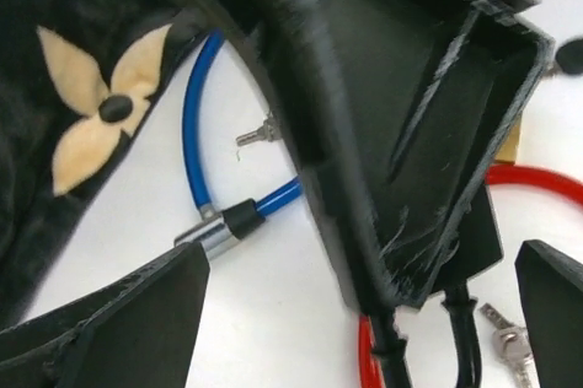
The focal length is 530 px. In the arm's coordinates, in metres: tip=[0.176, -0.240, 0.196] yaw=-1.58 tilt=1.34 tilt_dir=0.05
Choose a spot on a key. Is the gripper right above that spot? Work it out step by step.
Key: pixel (577, 58)
Going straight down, the gripper lands at: (363, 252)
Offset right in the image ≈ 0.102 m
Offset up in the image ≈ 0.182 m
Image right, in the arm's axes = (cos(yaw), sin(yaw)) = (cos(-1.58), sin(-1.58)) = (-0.009, -1.000)
Image up, in the arm's axes = (-sin(yaw), cos(yaw)) = (1.000, -0.009)
Move = offset right · image right + offset up · image up = 0.102 · (-0.009, -1.000) + 0.182 · (1.000, -0.009) = (0.181, -0.104) m
New position = tip + move = (0.176, -0.240) + (0.181, -0.104) = (0.357, -0.344) m
Length of the move = √(0.181² + (-0.104)²) = 0.209 m
Lined up (within 0.02 m)? 0.209 ≥ 0.02, so no
